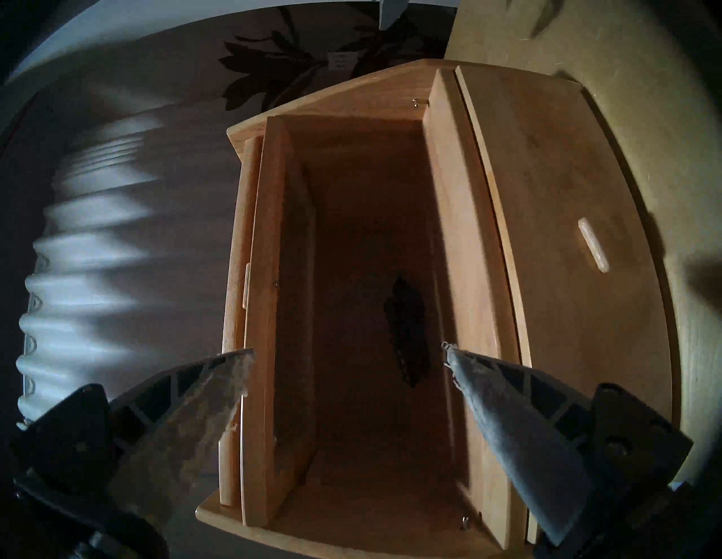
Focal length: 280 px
The z-distance from the camera to the point at <502, 69> is 0.234m.
The z-distance from the camera to the point at <416, 135> is 0.316m.
The z-distance from the camera to the point at <377, 492> is 0.234m.
The z-distance from the camera to the point at <414, 361> is 0.311m.
